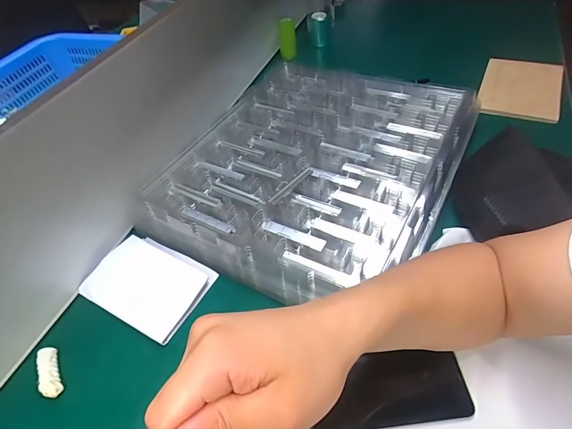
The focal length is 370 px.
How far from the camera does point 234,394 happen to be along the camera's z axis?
19.4 centimetres

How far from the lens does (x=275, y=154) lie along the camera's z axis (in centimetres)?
57.3

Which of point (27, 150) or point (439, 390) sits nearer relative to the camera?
point (439, 390)

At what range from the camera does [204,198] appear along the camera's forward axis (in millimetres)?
528

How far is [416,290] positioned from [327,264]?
0.161 meters

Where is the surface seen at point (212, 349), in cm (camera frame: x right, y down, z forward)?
(-3.8, 6.9, 19.2)

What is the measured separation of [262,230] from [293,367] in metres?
0.290

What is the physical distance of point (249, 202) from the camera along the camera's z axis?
20.28 inches

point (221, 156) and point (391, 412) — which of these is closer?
point (391, 412)

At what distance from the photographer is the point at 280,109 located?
2.166 feet

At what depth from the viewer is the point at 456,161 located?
0.533 m

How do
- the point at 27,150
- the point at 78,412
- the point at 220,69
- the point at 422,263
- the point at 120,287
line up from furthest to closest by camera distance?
the point at 220,69 > the point at 27,150 > the point at 120,287 > the point at 78,412 > the point at 422,263

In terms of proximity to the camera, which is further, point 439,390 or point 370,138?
point 370,138

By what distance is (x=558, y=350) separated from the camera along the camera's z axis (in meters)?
0.368

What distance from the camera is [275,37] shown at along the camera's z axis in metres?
0.852

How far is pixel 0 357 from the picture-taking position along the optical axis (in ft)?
1.469

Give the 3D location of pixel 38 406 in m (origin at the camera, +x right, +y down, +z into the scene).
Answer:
(-0.266, 0.207, 0.400)

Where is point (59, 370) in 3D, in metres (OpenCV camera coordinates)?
(-0.256, 0.177, 0.420)

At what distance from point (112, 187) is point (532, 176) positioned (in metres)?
0.616

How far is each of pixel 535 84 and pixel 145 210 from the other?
28.64 inches

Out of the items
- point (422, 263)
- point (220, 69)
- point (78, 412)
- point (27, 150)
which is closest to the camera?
point (422, 263)

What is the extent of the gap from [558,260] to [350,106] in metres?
0.413

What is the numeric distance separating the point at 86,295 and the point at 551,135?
28.33 inches
